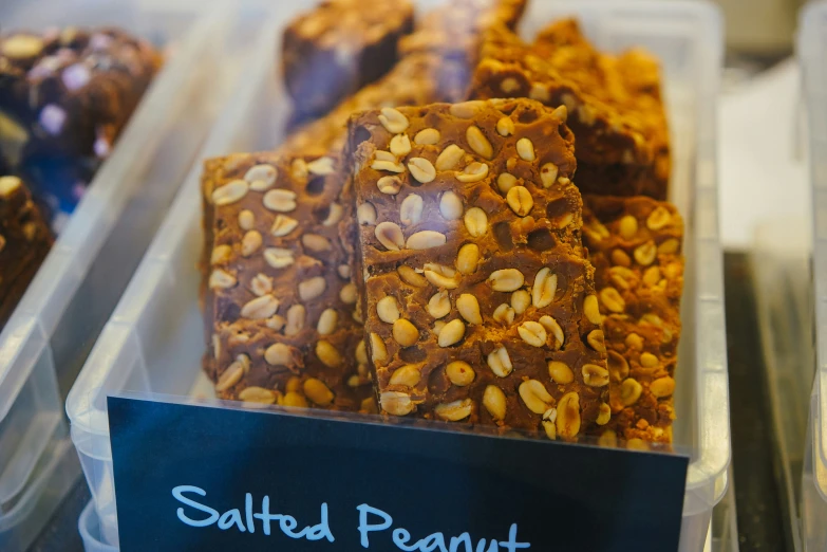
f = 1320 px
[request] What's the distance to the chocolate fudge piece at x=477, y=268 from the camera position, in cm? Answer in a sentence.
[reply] The camera is separated from the chocolate fudge piece at x=477, y=268 by 45.3 centimeters.
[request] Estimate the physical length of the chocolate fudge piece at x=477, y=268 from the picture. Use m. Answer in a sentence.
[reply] The estimated length of the chocolate fudge piece at x=477, y=268 is 0.115 meters.
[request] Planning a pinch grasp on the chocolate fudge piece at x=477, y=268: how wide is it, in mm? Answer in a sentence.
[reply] The real-world width of the chocolate fudge piece at x=477, y=268 is close to 77 millimeters.
